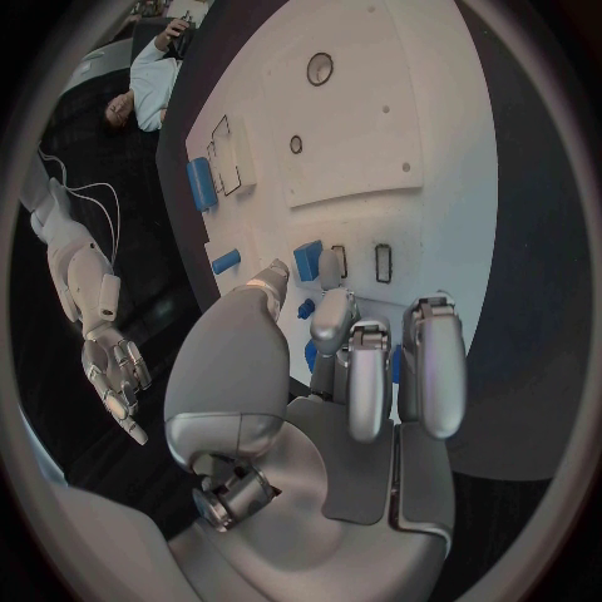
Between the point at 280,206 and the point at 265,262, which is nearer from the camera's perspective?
the point at 280,206

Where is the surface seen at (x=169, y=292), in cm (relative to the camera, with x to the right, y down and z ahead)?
(-78.1, -4.0, 80.8)

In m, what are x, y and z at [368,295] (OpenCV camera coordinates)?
(0.052, -0.004, 0.135)

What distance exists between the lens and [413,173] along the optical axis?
0.080m

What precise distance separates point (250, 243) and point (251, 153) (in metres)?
0.087

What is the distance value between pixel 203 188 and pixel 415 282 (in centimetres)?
26.2

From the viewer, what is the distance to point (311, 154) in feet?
0.368

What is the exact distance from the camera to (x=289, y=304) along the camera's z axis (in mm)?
213

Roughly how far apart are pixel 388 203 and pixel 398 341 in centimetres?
9.5

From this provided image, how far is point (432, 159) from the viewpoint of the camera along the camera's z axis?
73mm

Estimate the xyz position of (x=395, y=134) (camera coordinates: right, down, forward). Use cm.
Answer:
(5.6, -8.2, 7.6)

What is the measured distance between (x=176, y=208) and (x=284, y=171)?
398 millimetres

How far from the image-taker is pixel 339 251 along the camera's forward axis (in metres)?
0.132

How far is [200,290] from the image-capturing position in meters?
0.441

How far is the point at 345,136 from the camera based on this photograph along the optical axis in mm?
93

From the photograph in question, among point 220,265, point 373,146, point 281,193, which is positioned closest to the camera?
point 373,146

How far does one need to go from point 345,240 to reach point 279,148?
8.7 cm

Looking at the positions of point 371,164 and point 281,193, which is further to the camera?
point 281,193

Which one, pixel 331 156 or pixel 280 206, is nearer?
pixel 331 156

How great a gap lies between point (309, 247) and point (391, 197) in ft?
0.224

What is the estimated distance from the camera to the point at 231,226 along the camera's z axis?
220 mm

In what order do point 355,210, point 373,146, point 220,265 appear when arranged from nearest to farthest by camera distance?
point 373,146, point 355,210, point 220,265

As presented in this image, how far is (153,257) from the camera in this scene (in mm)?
709
